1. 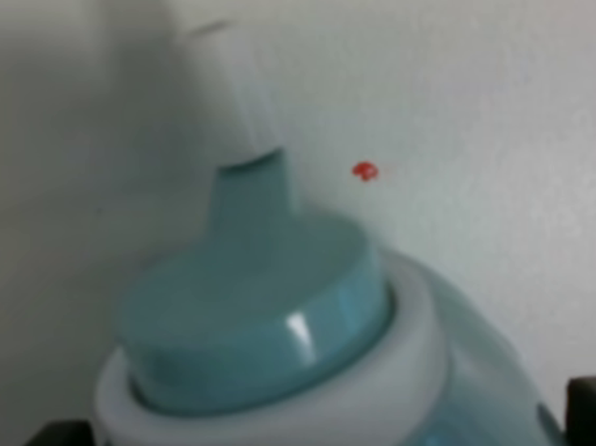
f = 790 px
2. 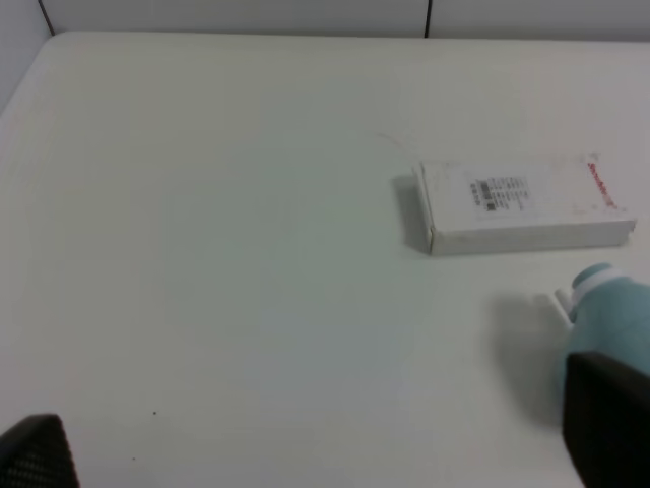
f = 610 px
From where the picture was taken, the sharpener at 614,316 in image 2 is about 32.7 centimetres away.
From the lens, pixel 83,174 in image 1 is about 13.7 centimetres away.
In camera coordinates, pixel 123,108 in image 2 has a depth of 56.5 centimetres.
